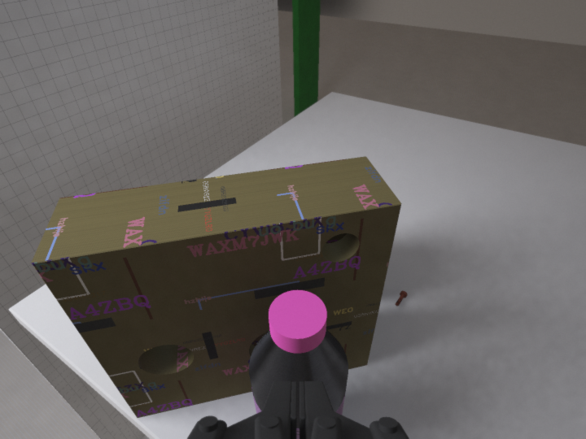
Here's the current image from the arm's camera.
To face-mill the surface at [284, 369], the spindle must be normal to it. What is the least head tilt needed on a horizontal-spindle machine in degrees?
27
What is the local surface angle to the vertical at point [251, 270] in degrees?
0
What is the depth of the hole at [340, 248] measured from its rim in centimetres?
1.8
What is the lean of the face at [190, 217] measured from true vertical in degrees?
90
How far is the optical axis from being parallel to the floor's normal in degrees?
50
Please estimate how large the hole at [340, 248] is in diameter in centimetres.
2.5
